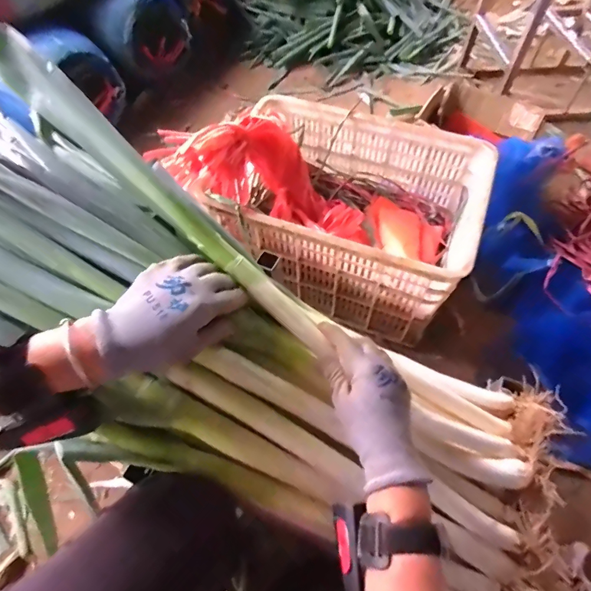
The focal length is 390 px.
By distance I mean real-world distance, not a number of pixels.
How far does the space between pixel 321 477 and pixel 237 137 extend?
0.614 meters

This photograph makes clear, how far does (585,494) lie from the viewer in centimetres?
74.0

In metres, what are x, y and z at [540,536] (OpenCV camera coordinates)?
(0.246, 0.242, 0.389)

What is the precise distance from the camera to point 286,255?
0.780 metres

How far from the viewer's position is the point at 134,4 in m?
1.128

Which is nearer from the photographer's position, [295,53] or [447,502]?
[447,502]

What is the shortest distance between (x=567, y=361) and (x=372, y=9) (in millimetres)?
1329

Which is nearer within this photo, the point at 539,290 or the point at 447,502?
the point at 447,502

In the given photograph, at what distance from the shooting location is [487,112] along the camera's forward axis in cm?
107.5

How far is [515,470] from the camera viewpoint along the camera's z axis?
0.421 metres

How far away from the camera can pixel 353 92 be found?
1316mm

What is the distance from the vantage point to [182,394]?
14.64 inches

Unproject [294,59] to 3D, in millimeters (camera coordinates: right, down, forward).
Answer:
(-3, -854, 1399)

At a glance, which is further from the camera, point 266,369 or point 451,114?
point 451,114

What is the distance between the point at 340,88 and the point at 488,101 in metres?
0.537

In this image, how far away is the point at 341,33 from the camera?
136.3 cm

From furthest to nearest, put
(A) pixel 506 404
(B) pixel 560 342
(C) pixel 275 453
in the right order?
(B) pixel 560 342 → (A) pixel 506 404 → (C) pixel 275 453

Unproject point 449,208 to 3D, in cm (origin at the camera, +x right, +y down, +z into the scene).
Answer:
(35.8, -20.3, 90.3)

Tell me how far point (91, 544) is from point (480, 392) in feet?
1.487

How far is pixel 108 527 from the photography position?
366mm

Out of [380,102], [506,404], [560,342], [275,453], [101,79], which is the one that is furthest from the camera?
[380,102]

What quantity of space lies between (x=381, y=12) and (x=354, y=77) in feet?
0.816

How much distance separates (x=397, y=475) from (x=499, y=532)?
17.1 centimetres
